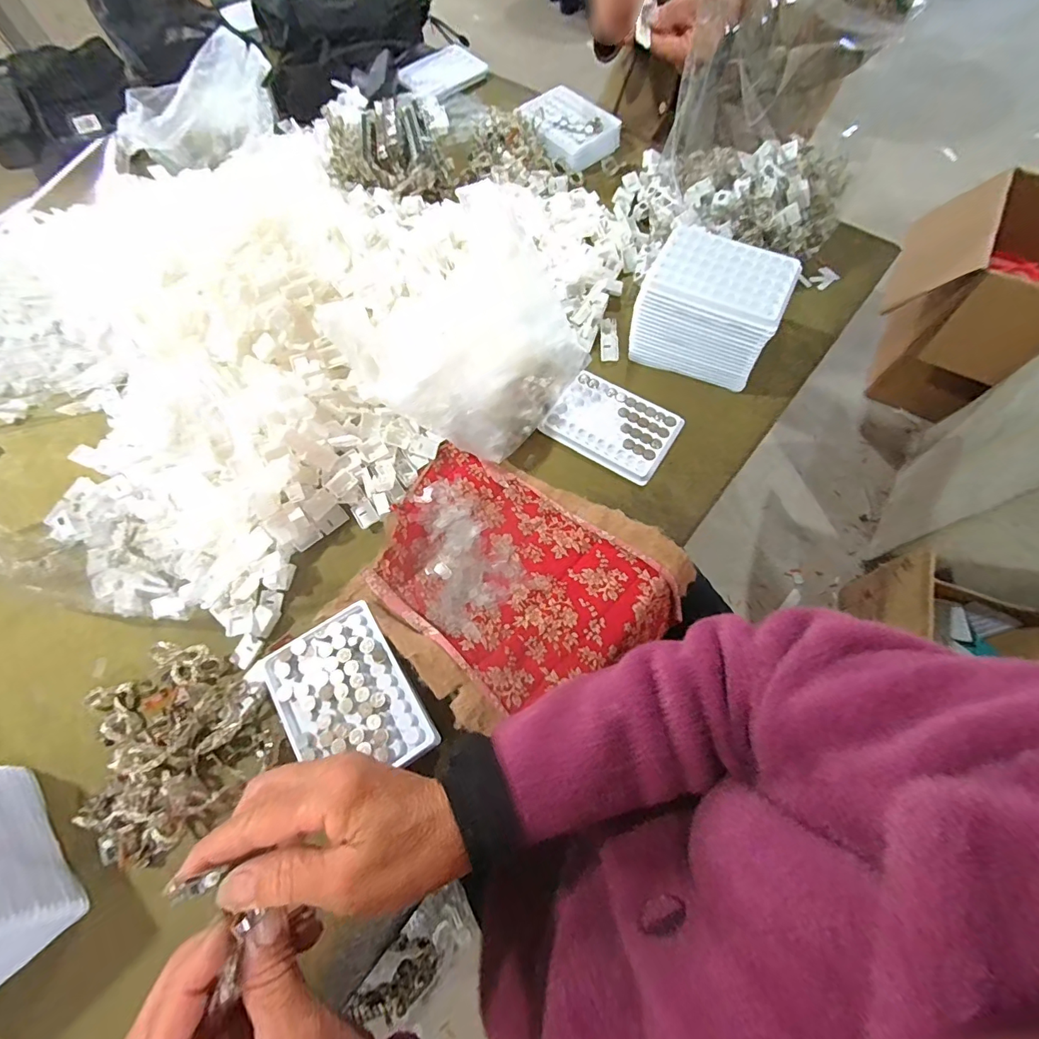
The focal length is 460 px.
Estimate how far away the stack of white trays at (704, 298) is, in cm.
46.7
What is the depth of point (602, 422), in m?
0.478
